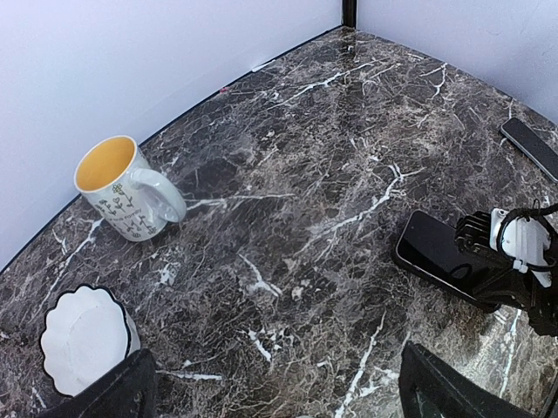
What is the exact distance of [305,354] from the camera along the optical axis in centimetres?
27.8

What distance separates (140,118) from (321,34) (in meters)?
0.51

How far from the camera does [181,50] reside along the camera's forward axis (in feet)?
1.52

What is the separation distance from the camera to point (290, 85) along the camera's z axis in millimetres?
533

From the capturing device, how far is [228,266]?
34.4 centimetres

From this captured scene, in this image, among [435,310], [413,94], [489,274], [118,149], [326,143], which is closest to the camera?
[489,274]

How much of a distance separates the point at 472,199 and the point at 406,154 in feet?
0.39

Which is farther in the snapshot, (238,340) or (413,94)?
(413,94)

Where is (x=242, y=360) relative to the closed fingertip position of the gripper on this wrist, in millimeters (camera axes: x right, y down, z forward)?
(-32, 100, 189)

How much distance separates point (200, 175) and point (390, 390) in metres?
0.37

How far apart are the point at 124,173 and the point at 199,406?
0.26 meters

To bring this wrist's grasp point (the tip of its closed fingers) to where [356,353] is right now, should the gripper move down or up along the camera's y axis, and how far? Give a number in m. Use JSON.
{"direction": "down", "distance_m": 0.090}

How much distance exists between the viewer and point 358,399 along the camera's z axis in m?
0.24

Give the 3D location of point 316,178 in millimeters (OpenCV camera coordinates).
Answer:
(60, -44, 401)

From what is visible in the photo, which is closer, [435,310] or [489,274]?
[489,274]

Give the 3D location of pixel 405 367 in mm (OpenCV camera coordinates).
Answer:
(47, 54, 87)

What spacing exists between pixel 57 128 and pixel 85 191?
0.20 m

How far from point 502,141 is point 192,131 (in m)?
0.54

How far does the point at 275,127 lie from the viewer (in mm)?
468

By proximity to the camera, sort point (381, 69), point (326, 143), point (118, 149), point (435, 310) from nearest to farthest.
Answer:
1. point (435, 310)
2. point (118, 149)
3. point (326, 143)
4. point (381, 69)

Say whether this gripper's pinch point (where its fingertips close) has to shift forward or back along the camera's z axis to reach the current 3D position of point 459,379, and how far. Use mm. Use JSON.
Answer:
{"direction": "back", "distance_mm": 31}

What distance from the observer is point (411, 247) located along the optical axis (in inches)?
12.11

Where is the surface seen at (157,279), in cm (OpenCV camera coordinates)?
(-14.1, 8.5, 34.4)

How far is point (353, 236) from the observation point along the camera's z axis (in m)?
0.35

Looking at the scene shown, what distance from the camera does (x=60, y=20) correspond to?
0.949 feet

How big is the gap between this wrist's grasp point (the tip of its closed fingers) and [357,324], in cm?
22.4

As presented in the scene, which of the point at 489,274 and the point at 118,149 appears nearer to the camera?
the point at 489,274
